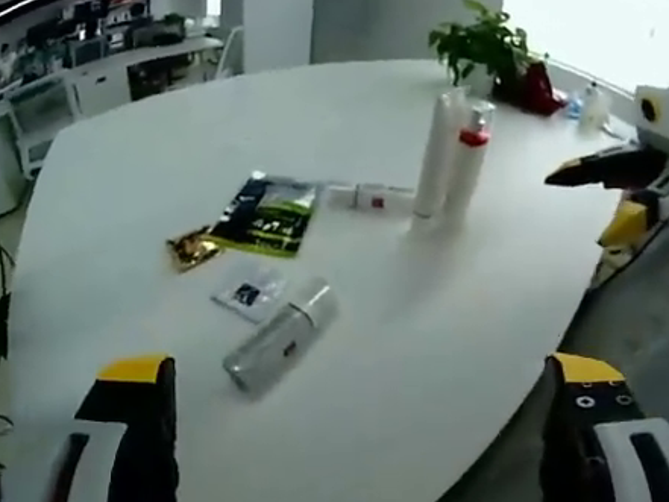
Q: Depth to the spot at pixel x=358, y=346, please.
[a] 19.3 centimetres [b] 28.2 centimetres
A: b
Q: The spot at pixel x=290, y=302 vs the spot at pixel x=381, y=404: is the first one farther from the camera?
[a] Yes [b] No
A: a
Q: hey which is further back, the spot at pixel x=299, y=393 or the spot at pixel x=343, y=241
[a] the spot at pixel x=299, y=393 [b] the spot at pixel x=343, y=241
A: b
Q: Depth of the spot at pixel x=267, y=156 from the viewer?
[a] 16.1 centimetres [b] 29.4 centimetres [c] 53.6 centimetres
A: c
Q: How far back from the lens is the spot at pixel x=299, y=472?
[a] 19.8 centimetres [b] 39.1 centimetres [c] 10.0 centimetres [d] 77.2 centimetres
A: a
